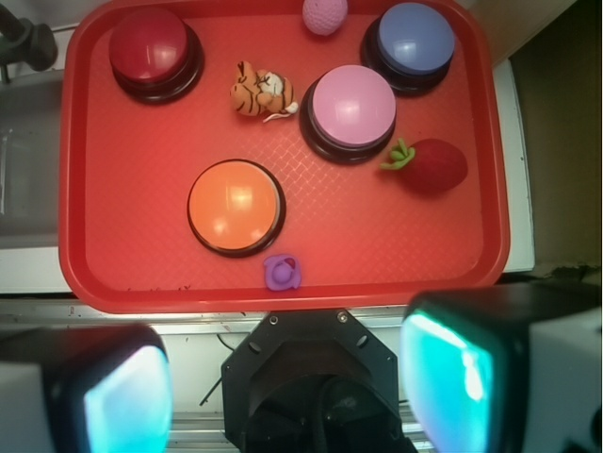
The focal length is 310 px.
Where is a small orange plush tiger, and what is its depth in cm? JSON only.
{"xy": [259, 92], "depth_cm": 26.5}
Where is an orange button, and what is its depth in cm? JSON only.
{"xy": [234, 202], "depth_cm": 25.3}
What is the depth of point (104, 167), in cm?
28.8
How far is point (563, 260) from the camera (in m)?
0.269
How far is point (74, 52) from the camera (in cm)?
28.8
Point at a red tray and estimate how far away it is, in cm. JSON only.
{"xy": [142, 237], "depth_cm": 28.5}
